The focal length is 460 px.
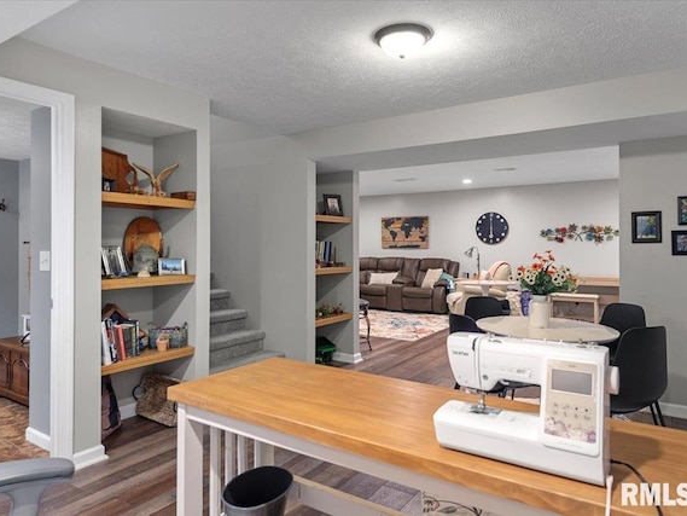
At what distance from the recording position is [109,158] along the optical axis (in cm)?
315

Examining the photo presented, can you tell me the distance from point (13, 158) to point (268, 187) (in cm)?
275

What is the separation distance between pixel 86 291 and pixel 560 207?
27.3 feet

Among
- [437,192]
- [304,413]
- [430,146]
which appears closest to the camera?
[304,413]

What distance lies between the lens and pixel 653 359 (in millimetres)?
2627

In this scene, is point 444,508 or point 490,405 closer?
point 490,405

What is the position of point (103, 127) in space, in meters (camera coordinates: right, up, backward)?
(-1.72, 0.93, -3.23)

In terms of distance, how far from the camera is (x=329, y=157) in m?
4.49

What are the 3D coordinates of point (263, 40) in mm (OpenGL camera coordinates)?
(-438, 1192, -2502)

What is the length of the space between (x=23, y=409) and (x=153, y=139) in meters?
2.42

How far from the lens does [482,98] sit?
3.51 meters

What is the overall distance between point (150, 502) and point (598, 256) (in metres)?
8.31

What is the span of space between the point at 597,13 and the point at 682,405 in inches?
120

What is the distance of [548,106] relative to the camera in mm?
3346

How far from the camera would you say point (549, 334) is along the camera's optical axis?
114 inches

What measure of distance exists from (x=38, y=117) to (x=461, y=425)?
125 inches

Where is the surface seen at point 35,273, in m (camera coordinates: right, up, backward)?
(-2.04, -0.10, -2.98)

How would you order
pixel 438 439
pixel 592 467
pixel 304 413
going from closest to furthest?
pixel 592 467 < pixel 438 439 < pixel 304 413

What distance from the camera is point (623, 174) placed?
383cm

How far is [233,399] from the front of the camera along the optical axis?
4.88 feet

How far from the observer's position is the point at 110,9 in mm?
2147

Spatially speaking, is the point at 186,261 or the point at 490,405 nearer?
the point at 490,405

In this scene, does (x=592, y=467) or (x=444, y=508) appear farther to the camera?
(x=444, y=508)
